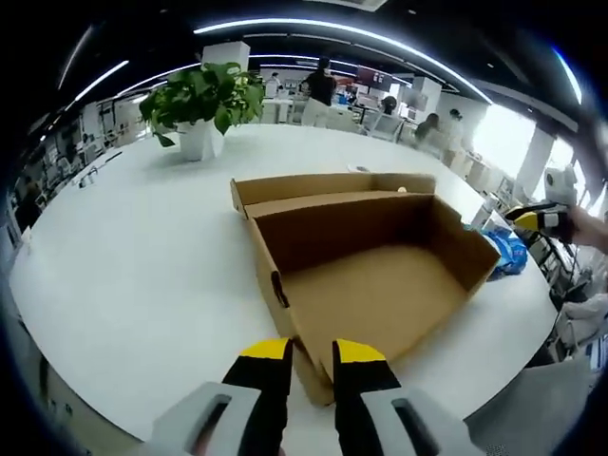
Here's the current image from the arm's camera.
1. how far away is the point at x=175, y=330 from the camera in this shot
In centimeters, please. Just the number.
16.4
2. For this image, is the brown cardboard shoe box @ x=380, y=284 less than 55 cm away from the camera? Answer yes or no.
yes
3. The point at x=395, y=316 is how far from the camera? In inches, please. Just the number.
7.8
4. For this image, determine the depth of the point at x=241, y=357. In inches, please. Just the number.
3.2
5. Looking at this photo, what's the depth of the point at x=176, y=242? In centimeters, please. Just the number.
24.8
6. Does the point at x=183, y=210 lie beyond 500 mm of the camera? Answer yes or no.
no
